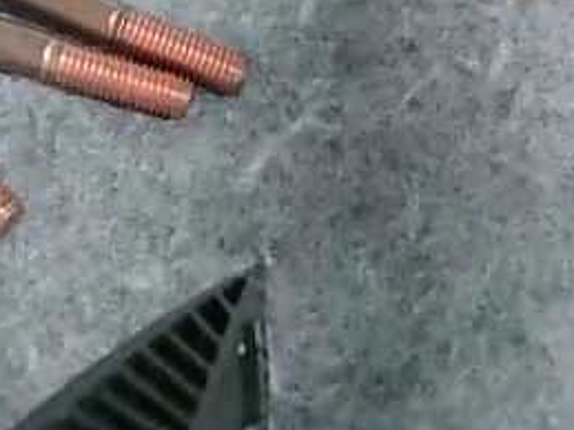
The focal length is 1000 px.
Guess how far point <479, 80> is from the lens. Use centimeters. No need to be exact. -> 22 cm.
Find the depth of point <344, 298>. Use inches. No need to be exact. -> Somewhere near 8 in.
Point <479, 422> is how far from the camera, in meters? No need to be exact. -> It's about 0.19 m away.
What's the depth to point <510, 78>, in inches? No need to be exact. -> 9 in, roughly.
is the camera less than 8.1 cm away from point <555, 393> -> nope
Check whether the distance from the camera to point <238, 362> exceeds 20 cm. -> nope
